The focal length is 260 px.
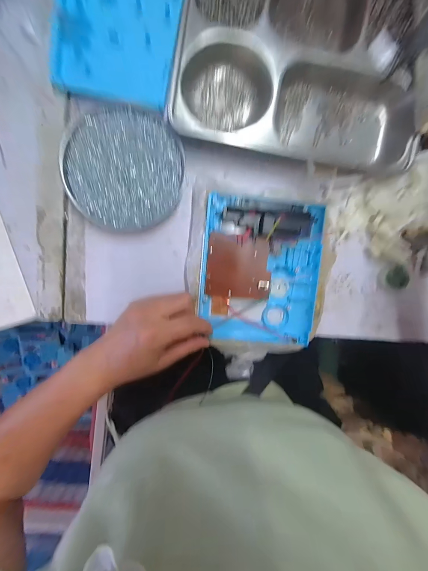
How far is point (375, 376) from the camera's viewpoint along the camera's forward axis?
0.906 meters

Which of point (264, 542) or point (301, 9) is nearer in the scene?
point (264, 542)

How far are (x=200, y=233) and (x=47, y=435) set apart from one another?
0.907 feet

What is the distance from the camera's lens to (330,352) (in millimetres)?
1056

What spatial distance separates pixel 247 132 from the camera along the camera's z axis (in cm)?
30.3

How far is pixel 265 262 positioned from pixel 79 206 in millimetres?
221

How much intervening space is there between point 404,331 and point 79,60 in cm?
52.5

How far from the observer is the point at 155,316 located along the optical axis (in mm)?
267

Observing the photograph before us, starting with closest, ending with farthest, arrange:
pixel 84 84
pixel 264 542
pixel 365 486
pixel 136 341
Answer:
pixel 264 542, pixel 365 486, pixel 136 341, pixel 84 84

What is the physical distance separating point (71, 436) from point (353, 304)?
3.060 feet

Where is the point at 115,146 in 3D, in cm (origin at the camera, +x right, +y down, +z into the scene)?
(-11.3, -16.0, 30.0)

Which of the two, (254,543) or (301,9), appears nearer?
(254,543)

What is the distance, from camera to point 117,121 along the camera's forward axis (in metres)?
0.294

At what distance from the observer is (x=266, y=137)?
306 millimetres

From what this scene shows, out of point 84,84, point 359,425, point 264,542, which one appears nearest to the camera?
point 264,542

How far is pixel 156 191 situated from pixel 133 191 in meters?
0.027

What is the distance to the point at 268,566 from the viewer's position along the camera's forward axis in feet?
0.514

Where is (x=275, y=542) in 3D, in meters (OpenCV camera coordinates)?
(0.039, 0.164, 0.167)

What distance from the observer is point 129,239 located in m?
0.317

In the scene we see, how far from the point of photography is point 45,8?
0.283 meters

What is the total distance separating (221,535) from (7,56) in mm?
491

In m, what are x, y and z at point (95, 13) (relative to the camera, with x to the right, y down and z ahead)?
(-0.128, -0.294, 0.281)

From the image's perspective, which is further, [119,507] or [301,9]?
[301,9]
